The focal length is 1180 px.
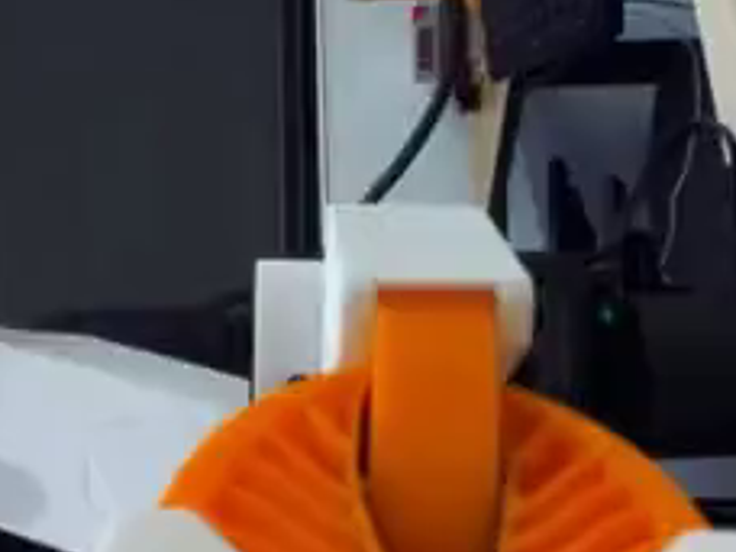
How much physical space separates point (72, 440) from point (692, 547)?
20.0 cm

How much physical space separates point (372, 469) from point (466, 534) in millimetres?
13

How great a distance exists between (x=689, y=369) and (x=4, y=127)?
1944mm

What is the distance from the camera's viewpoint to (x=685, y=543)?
0.123 metres

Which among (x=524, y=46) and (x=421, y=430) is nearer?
(x=421, y=430)

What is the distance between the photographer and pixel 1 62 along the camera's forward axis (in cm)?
218.7

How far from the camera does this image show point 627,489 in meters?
0.134

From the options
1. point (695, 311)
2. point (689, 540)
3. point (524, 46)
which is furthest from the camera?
point (524, 46)

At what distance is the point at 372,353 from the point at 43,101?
2.139 m

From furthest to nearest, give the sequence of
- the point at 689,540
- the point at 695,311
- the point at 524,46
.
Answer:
the point at 524,46 → the point at 695,311 → the point at 689,540

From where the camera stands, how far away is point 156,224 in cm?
213.9

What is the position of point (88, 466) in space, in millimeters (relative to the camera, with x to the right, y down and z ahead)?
(-68, 47, 290)

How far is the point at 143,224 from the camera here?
2.139 metres

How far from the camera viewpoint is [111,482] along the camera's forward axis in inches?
11.29

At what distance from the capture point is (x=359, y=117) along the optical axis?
2.215 metres

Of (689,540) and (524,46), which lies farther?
(524,46)

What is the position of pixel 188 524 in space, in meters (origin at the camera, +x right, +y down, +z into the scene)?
(-0.019, 0.026, 0.124)

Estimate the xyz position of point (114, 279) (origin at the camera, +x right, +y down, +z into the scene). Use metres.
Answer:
(-0.449, 0.008, 2.126)

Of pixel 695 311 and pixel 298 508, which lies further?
pixel 695 311

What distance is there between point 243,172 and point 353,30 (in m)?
0.347

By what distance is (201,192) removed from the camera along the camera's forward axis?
7.038 ft

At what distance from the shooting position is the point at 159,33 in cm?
218.8

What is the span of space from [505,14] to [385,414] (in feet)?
2.921
